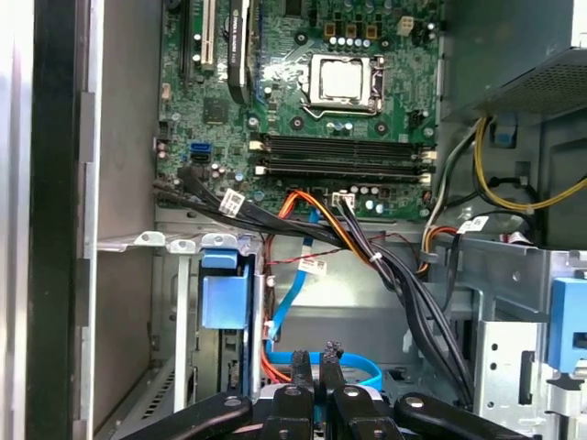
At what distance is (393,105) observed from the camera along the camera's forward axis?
32.3 centimetres

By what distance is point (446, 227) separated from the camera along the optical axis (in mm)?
304

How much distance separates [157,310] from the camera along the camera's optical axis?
33.0 centimetres

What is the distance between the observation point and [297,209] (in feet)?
0.999

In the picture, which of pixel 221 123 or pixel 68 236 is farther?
pixel 221 123

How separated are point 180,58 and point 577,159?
34.5 centimetres

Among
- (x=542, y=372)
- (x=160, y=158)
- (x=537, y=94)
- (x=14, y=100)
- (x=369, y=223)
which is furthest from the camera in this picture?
(x=369, y=223)

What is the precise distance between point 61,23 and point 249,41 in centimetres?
12.1

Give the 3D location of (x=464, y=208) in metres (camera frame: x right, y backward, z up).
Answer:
(0.162, -0.340, 0.016)

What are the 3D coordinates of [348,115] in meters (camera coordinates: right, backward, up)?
(0.049, -0.320, 0.097)

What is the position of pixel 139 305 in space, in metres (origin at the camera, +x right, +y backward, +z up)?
(-0.125, -0.296, -0.066)

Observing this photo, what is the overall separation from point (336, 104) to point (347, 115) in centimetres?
1.3

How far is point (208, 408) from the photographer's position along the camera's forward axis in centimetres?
9.7

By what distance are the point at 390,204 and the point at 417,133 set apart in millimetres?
69

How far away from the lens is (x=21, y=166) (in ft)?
0.515

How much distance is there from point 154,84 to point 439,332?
0.294 metres

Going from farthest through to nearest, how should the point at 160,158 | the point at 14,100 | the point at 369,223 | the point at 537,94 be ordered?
the point at 369,223, the point at 160,158, the point at 537,94, the point at 14,100

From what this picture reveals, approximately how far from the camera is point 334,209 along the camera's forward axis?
0.299 metres

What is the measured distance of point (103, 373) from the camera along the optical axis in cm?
22.4

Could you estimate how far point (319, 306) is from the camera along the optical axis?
344 mm

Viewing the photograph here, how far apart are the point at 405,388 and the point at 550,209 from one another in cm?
20.4

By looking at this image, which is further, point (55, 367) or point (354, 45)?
point (354, 45)

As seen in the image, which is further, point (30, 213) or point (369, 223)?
point (369, 223)
